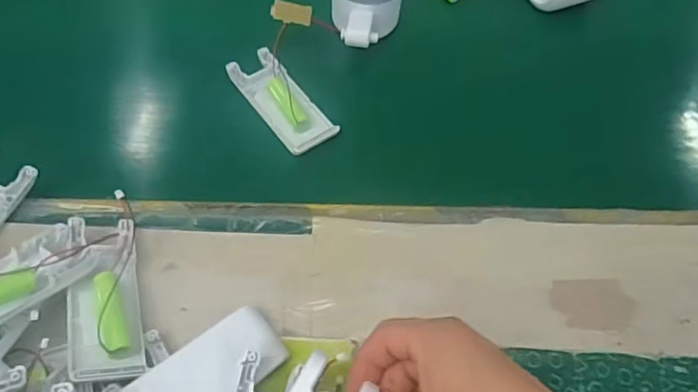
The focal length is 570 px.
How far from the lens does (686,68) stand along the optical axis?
1540 mm

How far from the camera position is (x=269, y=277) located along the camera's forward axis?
1.163 feet

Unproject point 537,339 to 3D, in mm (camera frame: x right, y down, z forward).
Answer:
(108, 83, 340)

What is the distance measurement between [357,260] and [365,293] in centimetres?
2.2

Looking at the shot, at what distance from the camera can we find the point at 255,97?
0.445m

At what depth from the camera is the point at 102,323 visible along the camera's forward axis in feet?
0.984

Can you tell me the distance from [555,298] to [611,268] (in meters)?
0.043

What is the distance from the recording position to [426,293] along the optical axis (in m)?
0.351

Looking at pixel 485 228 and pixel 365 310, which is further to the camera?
pixel 485 228

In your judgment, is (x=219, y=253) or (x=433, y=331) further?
(x=219, y=253)

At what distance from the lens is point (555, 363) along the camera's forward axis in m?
0.332

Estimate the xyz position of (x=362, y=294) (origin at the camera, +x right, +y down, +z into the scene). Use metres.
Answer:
(0.008, 0.059, 0.349)

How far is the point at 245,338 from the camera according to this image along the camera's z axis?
0.311m

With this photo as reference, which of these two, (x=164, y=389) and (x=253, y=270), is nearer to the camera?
(x=164, y=389)

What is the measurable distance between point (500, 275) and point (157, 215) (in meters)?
0.224

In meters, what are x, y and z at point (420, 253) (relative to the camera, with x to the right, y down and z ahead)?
(0.045, 0.036, 0.366)

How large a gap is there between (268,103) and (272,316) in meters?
0.178

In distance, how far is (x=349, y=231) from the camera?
1.214 feet

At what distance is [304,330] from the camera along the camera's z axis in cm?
33.6

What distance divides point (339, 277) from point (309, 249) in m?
0.027

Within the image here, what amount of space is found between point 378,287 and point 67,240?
0.189 metres
